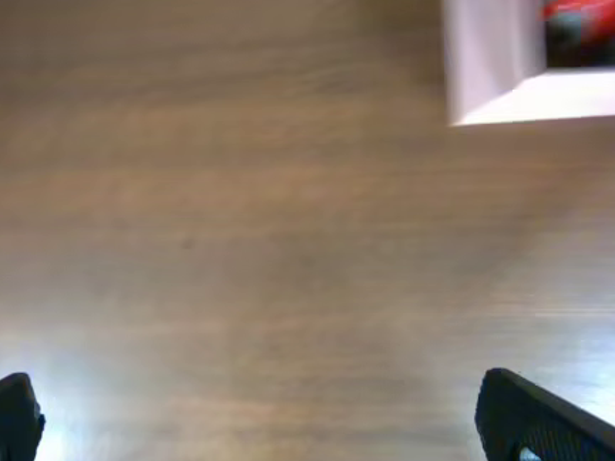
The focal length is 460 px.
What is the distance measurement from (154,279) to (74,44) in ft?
0.62

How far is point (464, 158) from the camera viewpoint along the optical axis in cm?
34.4

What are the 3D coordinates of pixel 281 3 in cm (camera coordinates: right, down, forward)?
(-2.0, -16.8, 34.0)

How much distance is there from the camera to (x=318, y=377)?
1.119ft

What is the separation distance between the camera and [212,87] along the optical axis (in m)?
0.34

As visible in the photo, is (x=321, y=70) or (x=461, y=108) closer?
(x=461, y=108)

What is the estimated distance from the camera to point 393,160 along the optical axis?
342 millimetres

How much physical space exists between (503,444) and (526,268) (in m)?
0.28

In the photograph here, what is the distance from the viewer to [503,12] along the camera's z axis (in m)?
0.25

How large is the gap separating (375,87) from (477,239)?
0.434 ft

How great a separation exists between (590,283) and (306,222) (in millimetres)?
206

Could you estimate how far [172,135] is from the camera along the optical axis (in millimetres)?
338

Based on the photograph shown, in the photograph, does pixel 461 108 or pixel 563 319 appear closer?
pixel 461 108

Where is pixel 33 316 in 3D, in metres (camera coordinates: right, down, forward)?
(-0.210, 0.066, 0.335)

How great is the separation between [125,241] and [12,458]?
0.891 feet

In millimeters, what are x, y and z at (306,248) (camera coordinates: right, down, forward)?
(-1, 13, 341)

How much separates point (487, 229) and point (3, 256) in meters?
0.36

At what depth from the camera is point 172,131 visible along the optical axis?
0.34 meters

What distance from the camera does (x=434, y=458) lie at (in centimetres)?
34.3

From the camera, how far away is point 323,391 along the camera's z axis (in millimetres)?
341
